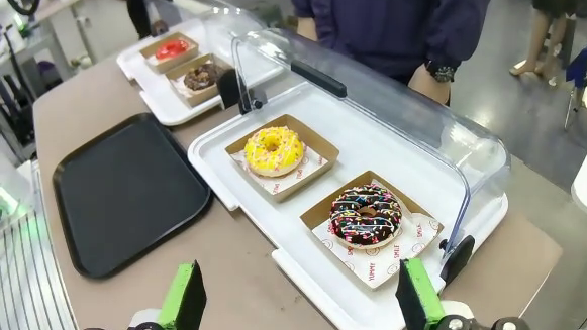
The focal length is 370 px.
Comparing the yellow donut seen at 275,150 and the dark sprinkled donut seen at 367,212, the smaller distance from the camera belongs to the dark sprinkled donut.
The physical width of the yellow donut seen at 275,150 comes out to 9.0 centimeters.
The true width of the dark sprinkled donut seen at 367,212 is 9.2 centimeters.
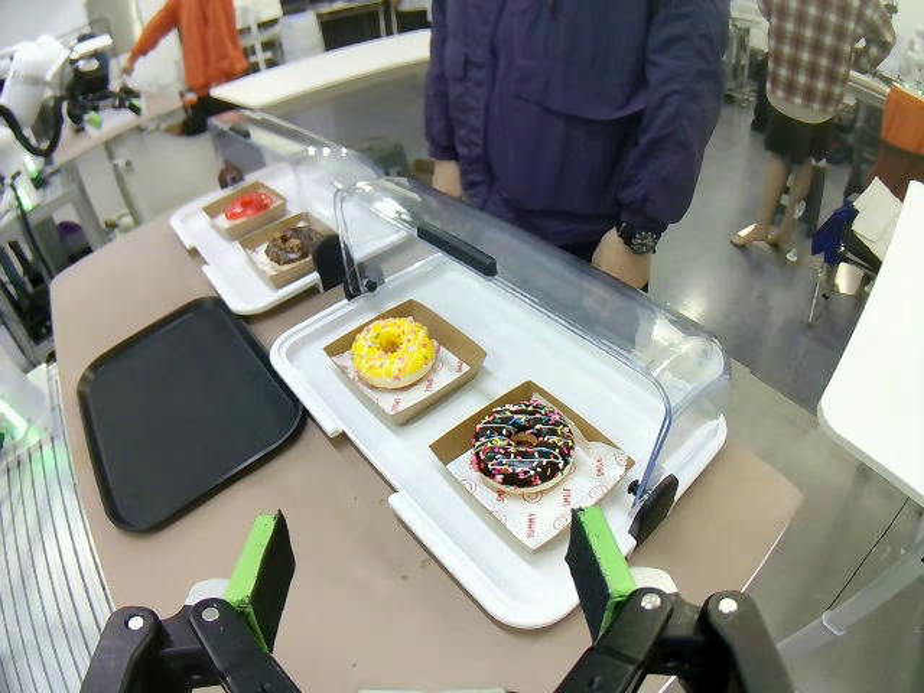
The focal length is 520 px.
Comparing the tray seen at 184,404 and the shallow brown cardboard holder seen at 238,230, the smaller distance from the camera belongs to the tray.
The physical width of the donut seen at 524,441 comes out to 9.0 centimeters.
